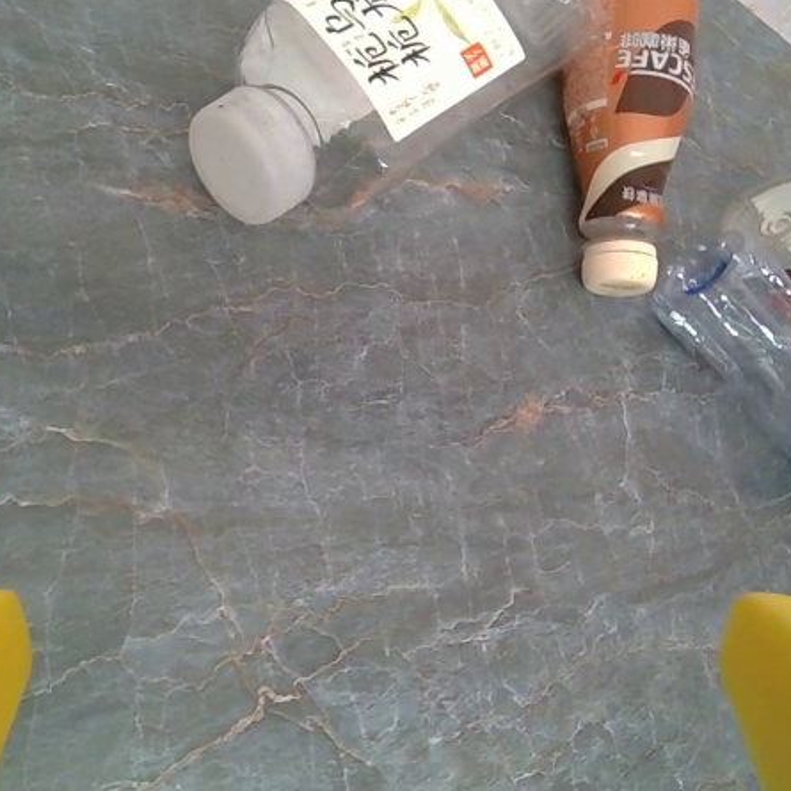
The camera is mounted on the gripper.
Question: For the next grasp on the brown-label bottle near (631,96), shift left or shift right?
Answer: In this image, the brown-label bottle near (631,96) sits on the gripper's right.

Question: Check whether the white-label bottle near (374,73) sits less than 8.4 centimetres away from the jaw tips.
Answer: No

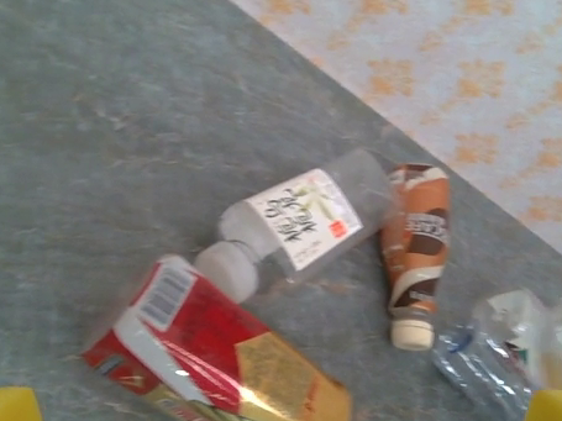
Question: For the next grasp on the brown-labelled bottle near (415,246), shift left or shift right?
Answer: In this image, the brown-labelled bottle near (415,246) sits on the gripper's right.

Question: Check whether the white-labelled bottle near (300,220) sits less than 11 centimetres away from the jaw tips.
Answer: No

